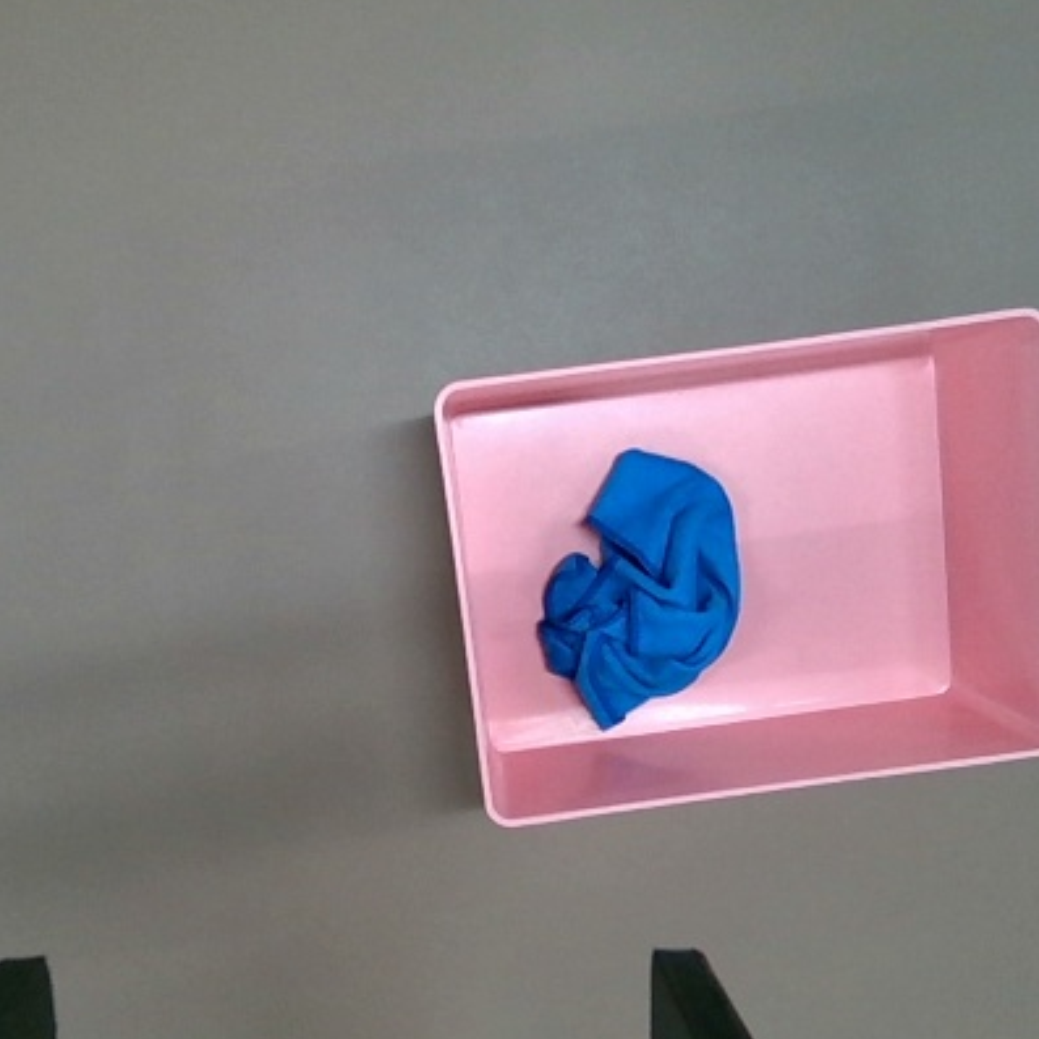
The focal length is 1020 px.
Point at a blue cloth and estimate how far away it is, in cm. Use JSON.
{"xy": [639, 590], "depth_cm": 59.4}
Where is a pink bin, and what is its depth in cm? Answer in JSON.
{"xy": [488, 613], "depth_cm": 63.9}
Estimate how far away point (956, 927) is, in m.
0.670
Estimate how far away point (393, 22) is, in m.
0.579
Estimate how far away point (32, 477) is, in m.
0.622
